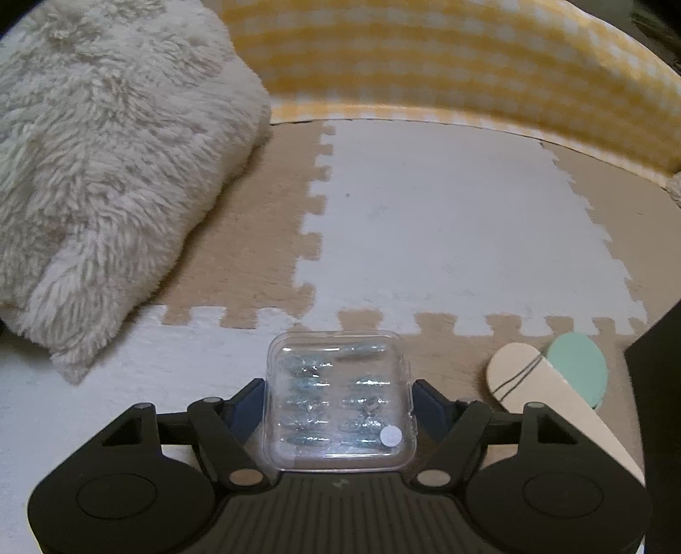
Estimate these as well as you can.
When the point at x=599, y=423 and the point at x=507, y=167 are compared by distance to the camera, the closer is the point at x=599, y=423.
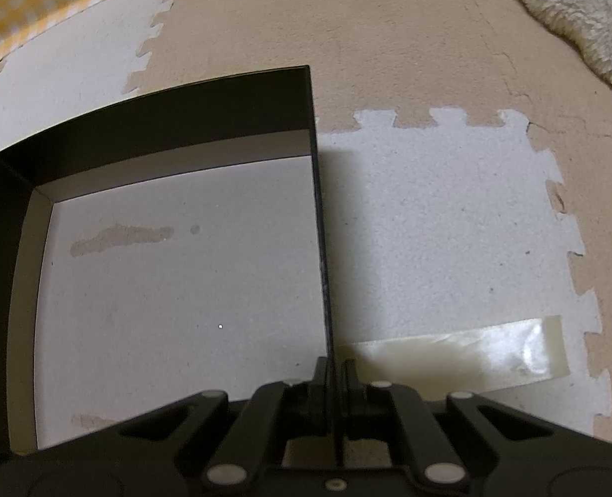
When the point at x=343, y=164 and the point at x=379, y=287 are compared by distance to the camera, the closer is the point at x=379, y=287.
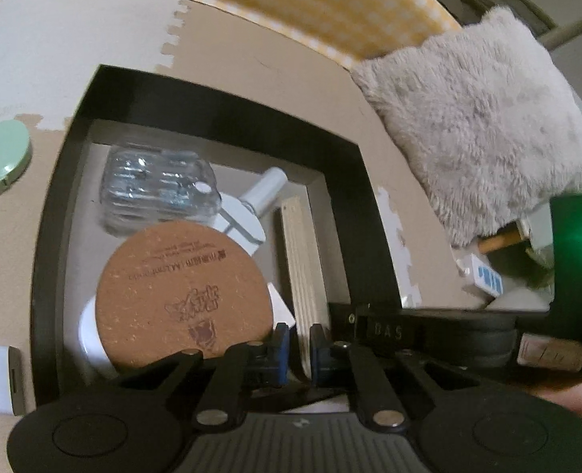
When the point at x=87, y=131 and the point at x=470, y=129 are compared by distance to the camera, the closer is the point at x=87, y=131.
